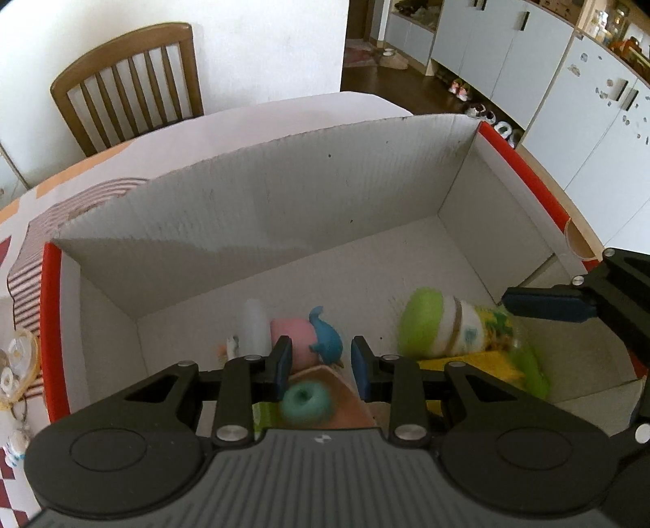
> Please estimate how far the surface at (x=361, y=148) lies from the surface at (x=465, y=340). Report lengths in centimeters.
12.7 cm
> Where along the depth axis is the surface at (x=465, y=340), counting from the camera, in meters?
0.162 m
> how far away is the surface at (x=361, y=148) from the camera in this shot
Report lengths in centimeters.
16.4 cm
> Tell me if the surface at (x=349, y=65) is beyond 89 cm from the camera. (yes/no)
yes
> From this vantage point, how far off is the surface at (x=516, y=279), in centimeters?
18.9 cm
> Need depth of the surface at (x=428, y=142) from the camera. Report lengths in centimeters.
17.8 cm
